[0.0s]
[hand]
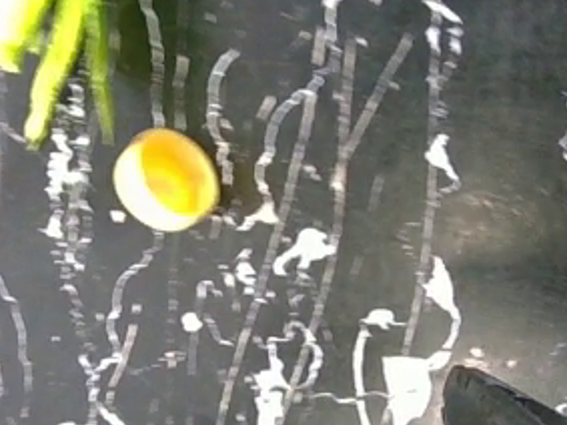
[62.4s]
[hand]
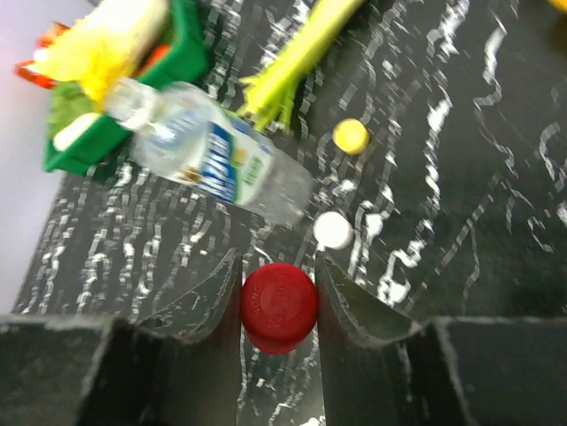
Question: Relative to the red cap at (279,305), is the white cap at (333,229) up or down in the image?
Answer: Up

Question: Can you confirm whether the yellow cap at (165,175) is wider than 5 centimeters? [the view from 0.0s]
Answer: No

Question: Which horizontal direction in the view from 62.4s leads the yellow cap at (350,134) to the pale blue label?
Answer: Left

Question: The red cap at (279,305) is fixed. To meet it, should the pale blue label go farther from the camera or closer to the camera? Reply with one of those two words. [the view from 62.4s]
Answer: Closer

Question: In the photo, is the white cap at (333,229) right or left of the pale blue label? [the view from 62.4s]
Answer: Right

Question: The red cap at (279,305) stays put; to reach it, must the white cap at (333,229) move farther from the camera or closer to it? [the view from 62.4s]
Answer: Closer

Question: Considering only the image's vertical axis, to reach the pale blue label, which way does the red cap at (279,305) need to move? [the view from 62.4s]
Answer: Up

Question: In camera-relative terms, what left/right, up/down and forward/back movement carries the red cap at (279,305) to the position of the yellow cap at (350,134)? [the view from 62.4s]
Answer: 6.4 centimeters to the right, 10.9 centimeters up, 21.9 centimeters forward

